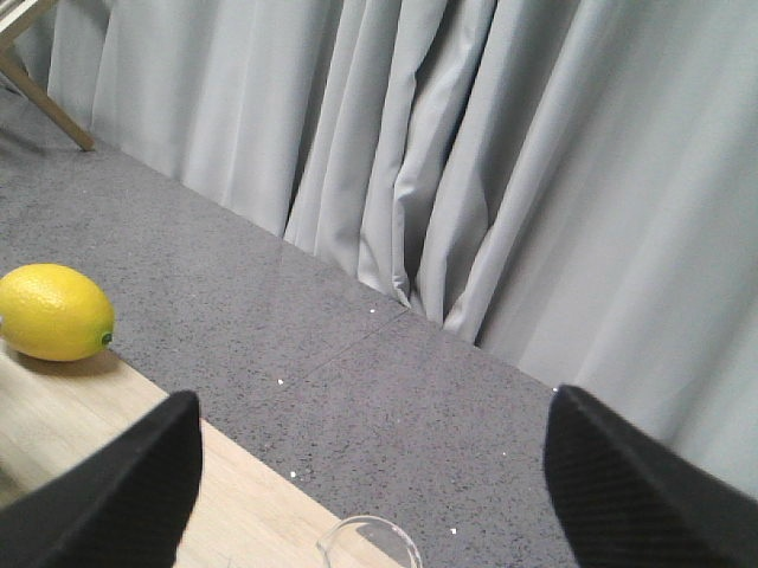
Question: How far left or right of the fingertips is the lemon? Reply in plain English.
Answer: Probably 21.5 centimetres left.

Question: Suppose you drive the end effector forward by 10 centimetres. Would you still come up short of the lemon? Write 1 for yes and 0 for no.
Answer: 1

